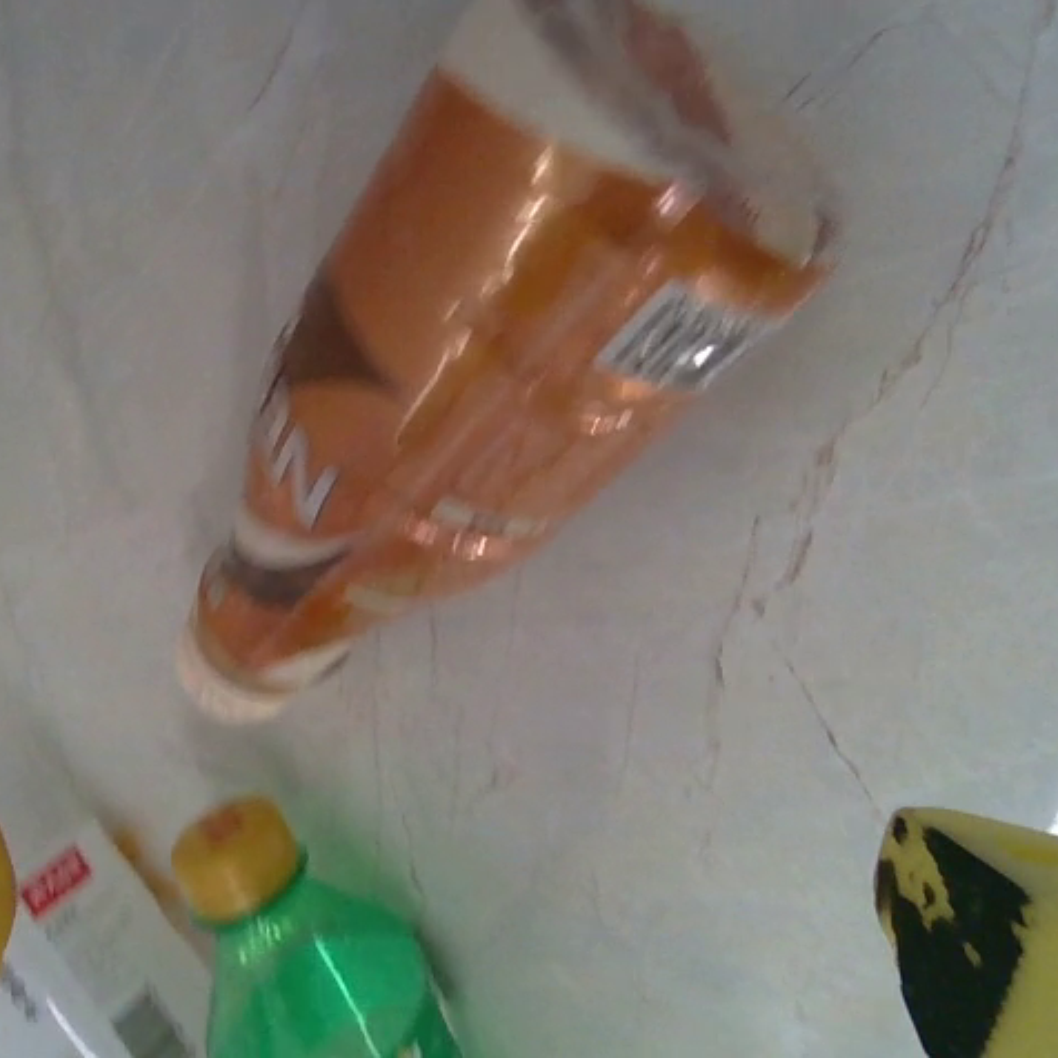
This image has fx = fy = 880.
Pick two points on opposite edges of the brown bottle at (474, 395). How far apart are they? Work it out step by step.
Actual size ≈ 5.2 cm
Opposite edges: (336, 245), (578, 508)
Size in pixels = √((578 - 336)² + (508 - 245)²) = 357 px
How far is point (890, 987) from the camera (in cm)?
19.7
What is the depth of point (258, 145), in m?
0.18
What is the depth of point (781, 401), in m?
0.16
